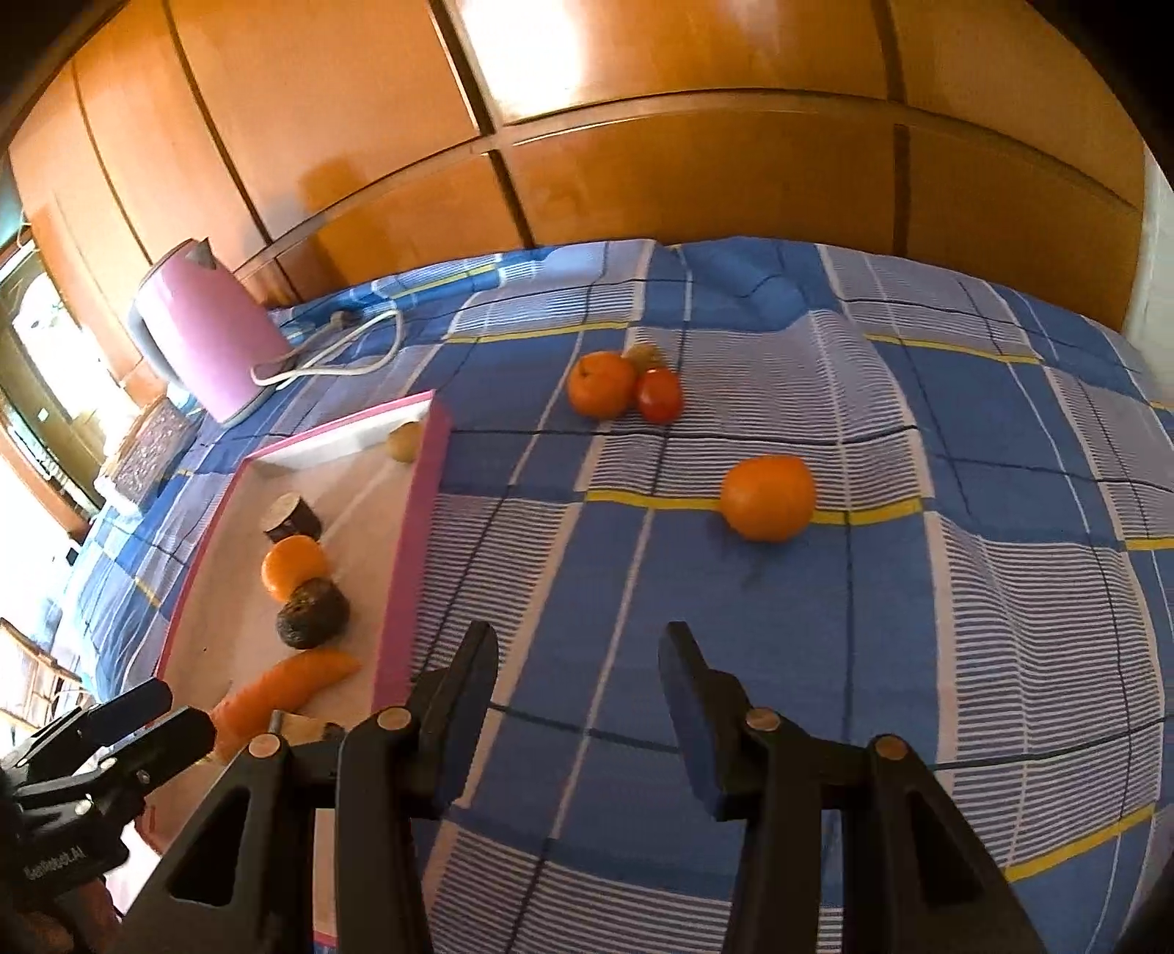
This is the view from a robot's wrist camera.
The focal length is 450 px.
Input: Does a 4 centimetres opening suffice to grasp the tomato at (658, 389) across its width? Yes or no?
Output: Yes
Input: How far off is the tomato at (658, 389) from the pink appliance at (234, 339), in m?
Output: 0.486
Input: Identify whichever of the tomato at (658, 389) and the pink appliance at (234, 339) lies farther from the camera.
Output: pink appliance
